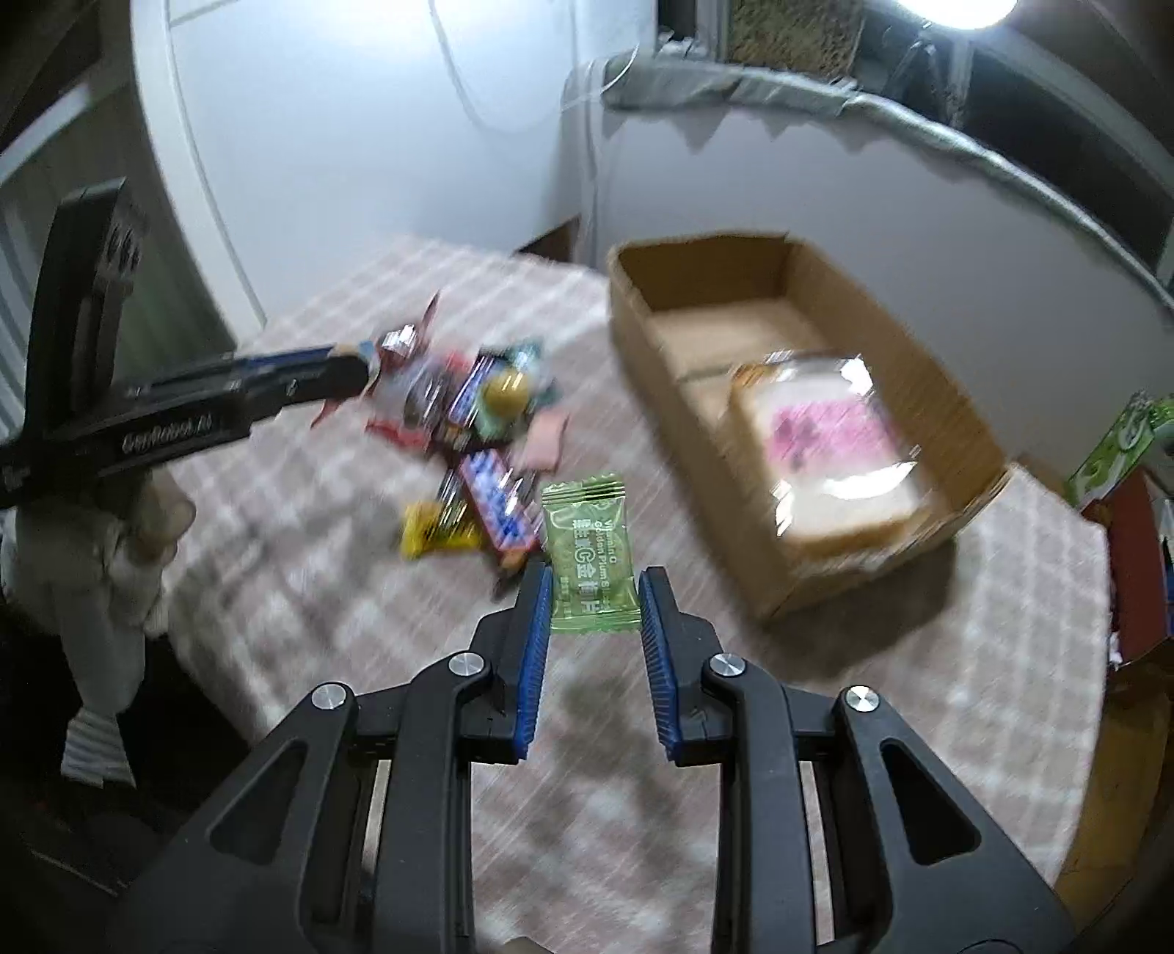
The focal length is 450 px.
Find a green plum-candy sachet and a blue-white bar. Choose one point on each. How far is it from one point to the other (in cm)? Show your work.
Green plum-candy sachet: pixel (588, 561), depth ≈ 12.2 cm
Blue-white bar: pixel (499, 505), depth ≈ 21.1 cm
Difference in the image plane ≈ 4.3 cm
Depth difference = 21.1 − 12.2 = 8.9 cm
Total distance = √(difference in the image plane² + depth difference²) = √(4.3² + 8.9²) = 9.9 cm
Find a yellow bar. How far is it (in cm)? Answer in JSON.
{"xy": [436, 529], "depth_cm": 22.2}
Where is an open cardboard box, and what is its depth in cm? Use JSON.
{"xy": [638, 323], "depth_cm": 24.9}
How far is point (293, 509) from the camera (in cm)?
24.0
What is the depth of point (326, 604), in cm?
20.3
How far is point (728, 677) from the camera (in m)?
0.073
